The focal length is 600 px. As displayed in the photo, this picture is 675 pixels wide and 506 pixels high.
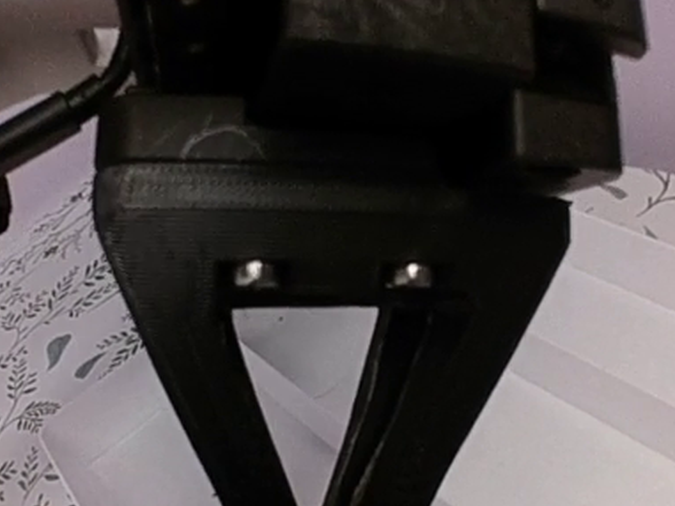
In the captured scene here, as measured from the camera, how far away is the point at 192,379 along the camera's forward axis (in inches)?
3.09

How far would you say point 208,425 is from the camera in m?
0.081

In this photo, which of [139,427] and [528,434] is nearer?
[528,434]

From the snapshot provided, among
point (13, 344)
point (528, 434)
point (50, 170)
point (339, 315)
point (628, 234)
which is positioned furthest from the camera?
point (50, 170)

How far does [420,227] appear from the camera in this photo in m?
0.079

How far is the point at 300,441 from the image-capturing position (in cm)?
25.7

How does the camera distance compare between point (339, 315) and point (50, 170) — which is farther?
point (50, 170)

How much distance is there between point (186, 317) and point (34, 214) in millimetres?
566

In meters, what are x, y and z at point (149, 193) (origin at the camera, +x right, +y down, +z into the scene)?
(-0.023, -0.007, 0.071)

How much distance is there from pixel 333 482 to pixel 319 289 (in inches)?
1.48

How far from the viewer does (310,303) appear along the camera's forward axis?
0.083m

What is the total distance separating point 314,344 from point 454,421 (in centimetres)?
22.0

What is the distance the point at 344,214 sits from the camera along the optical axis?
0.252ft

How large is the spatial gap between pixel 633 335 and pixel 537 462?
85 millimetres

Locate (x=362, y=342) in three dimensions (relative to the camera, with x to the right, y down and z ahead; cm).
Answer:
(1.2, 4.4, 29.8)

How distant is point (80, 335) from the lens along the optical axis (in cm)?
36.6

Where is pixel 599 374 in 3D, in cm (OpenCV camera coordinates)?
(10.2, 4.6, 21.6)

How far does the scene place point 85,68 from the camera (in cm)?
9.7

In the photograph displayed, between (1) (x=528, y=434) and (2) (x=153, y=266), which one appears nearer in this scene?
(2) (x=153, y=266)

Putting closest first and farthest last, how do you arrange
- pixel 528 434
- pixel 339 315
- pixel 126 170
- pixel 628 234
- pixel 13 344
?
pixel 126 170 < pixel 528 434 < pixel 628 234 < pixel 339 315 < pixel 13 344

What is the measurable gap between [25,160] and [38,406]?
28.1 cm

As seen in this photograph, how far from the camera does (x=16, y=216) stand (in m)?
0.551
